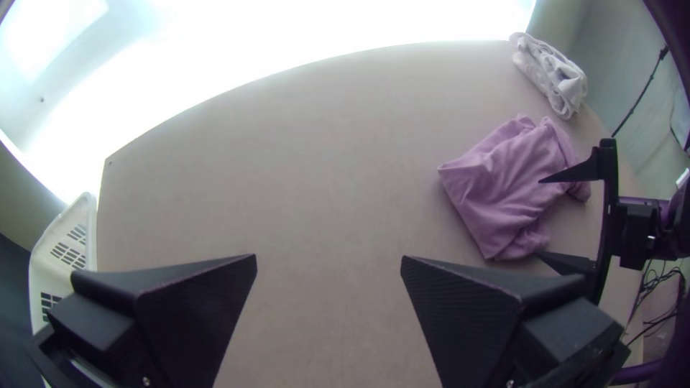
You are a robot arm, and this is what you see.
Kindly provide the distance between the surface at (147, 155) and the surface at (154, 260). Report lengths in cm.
19.4 cm.

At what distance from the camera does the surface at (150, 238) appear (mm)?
261 mm.

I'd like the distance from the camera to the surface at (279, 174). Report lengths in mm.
294 mm.

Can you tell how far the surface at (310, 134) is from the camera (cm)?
32.3 cm.

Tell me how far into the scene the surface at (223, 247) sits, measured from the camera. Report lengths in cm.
25.3 cm.

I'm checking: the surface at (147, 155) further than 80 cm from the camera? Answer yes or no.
No.

